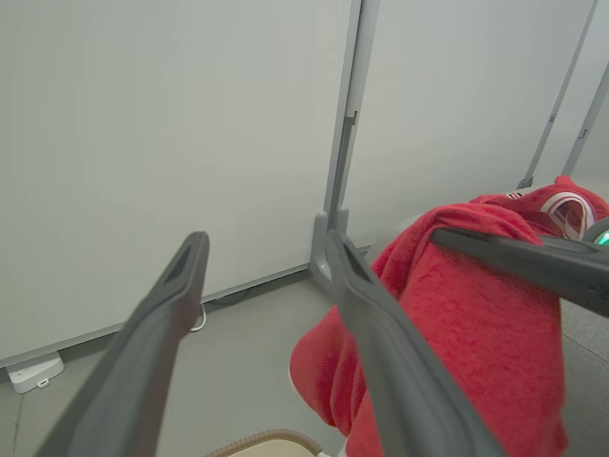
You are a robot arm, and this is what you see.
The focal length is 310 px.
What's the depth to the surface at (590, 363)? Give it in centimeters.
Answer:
The depth is 36.6 cm.
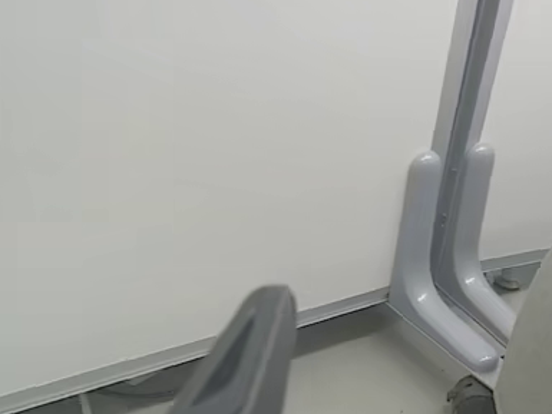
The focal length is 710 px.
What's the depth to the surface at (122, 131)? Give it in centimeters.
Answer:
The depth is 56.5 cm.
